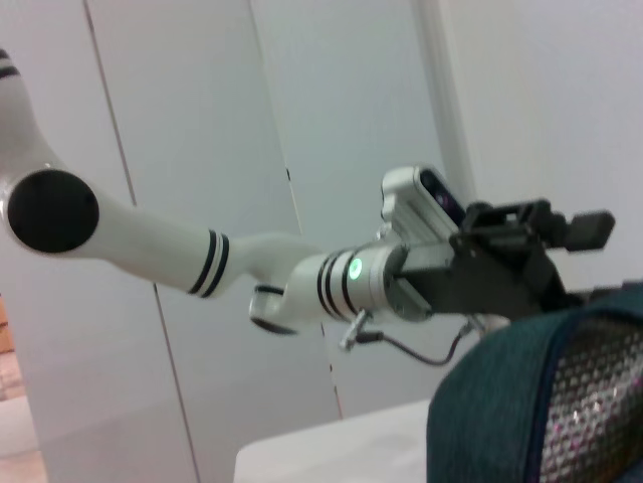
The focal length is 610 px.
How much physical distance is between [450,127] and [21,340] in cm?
122.2

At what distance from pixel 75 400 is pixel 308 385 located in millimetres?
618

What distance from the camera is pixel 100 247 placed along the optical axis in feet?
1.846

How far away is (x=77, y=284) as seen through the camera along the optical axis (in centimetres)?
160.1

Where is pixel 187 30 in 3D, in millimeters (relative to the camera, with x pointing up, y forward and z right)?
(528, 1524, -350)

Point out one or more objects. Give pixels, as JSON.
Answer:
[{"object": "bag", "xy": [502, 404]}]

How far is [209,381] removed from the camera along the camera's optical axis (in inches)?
65.41

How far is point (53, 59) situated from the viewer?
5.025 feet

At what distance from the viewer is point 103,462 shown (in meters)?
1.650

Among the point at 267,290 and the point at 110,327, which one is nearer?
the point at 267,290

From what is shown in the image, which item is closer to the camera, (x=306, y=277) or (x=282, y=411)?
(x=306, y=277)

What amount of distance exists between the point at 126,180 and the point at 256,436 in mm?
771

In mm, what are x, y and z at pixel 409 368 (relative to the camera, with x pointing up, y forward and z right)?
(-338, 1641, 218)

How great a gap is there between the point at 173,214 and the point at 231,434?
62.1 centimetres

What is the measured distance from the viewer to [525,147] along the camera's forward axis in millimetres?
1063

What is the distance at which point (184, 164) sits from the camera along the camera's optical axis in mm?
1560

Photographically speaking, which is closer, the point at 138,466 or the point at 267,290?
the point at 267,290

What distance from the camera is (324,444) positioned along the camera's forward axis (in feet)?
2.198
